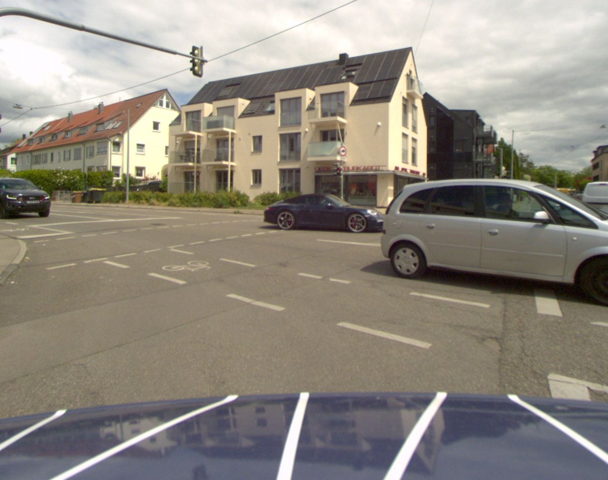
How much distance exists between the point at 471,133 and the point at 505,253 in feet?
130

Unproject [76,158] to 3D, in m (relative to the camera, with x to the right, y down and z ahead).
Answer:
(-31.19, -11.16, 54.72)

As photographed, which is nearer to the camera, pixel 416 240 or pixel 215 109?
pixel 416 240

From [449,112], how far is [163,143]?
34.3 meters

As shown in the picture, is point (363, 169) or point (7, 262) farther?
point (363, 169)

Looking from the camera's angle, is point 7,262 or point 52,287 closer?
point 52,287

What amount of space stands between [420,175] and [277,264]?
94.5 ft

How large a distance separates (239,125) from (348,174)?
11209 mm

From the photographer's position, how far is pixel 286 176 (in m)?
33.5

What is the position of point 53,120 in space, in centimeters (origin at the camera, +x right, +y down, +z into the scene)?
(-4595, -2190, 7228)

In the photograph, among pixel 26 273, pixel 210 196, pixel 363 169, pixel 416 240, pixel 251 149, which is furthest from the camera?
pixel 251 149

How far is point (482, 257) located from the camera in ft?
18.9

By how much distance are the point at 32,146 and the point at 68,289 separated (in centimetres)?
7301

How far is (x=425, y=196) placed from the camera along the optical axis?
636 cm

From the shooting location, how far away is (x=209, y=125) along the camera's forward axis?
33.1m

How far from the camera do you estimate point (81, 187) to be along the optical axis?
41957 mm

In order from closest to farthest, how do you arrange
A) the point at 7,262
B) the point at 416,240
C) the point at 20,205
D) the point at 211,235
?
the point at 416,240
the point at 7,262
the point at 211,235
the point at 20,205

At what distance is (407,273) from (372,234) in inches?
33.1

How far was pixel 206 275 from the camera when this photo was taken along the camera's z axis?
760 centimetres

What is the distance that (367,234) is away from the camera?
692cm

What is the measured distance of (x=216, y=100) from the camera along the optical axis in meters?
37.5

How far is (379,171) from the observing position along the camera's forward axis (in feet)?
90.6

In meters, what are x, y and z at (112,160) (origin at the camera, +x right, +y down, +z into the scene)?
(-21.94, -9.18, 45.88)
